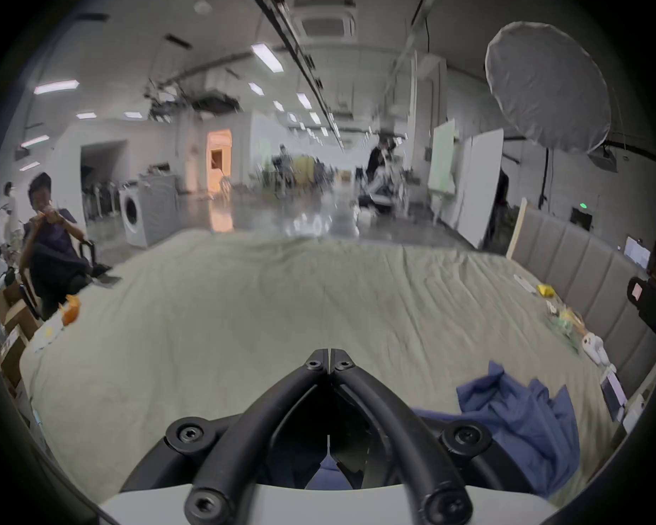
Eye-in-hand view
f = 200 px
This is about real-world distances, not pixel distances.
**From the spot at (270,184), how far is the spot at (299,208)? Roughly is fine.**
2.9 m

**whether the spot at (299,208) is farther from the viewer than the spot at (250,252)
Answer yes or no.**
Yes

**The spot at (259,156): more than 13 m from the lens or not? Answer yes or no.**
No

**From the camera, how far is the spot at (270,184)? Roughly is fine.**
6.2 m

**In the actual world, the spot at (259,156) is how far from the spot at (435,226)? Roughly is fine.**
6.1 m

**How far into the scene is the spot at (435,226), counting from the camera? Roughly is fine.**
3.6 m

